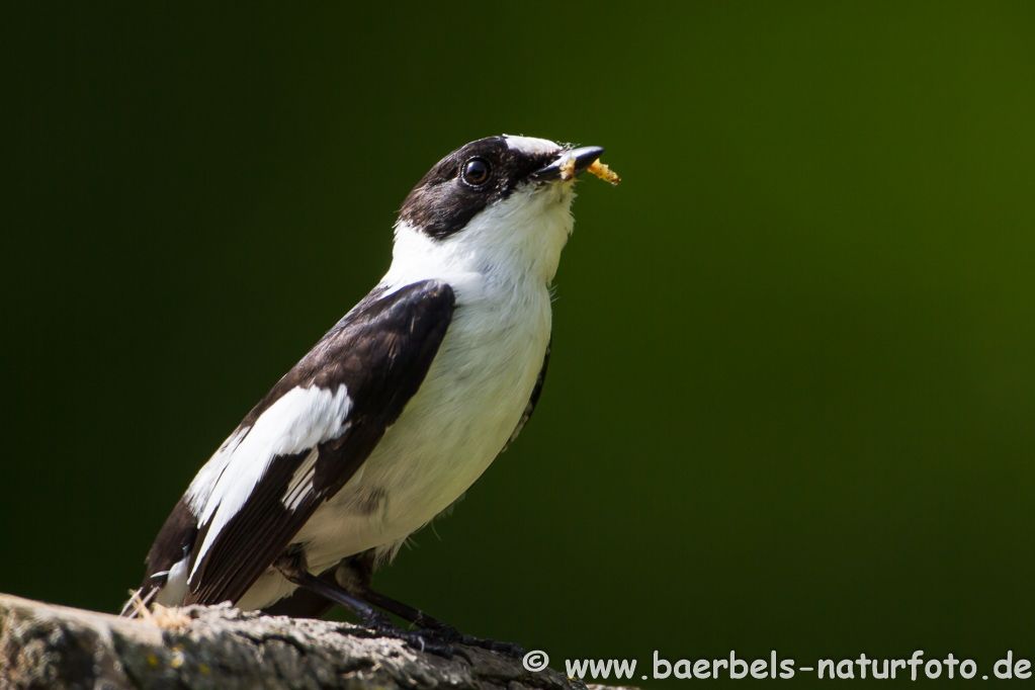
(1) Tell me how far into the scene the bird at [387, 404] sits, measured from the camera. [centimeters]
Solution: Roughly 23.1 centimetres from the viewpoint.
